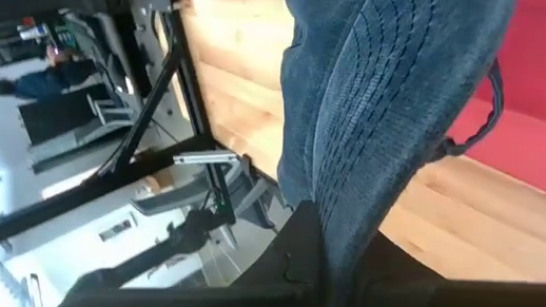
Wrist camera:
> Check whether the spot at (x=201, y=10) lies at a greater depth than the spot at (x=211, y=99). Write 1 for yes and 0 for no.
0
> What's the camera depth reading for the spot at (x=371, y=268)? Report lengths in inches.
The depth of the spot at (x=371, y=268) is 2.5 inches.
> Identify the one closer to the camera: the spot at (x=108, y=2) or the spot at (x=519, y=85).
The spot at (x=108, y=2) and the spot at (x=519, y=85) differ in depth, and the closer of them is the spot at (x=519, y=85).
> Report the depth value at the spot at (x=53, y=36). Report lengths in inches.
From the viewpoint of this photo, the spot at (x=53, y=36) is 159.0 inches away.
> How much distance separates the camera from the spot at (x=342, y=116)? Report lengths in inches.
In this image, the depth of the spot at (x=342, y=116) is roughly 3.7 inches.
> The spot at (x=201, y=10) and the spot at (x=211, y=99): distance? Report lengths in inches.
The actual distance between the spot at (x=201, y=10) and the spot at (x=211, y=99) is close to 7.9 inches.
